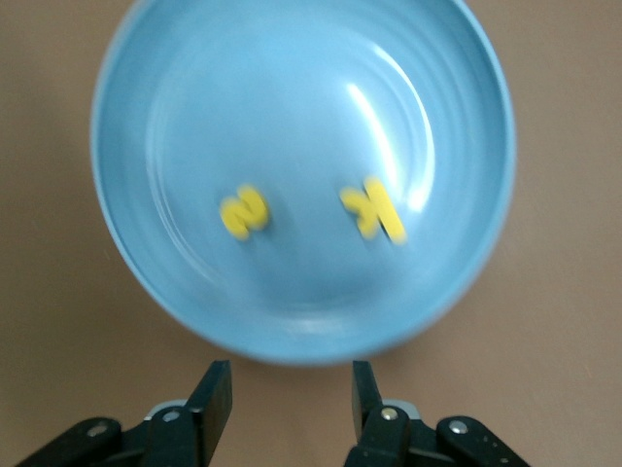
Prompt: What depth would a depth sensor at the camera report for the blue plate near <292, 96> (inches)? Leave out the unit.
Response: 7.4

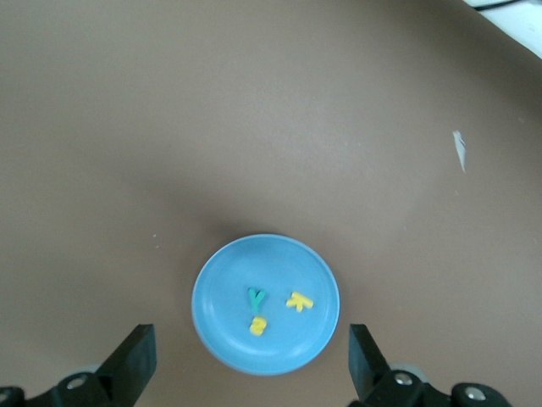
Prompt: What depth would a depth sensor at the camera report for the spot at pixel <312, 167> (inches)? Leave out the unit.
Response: 17.4

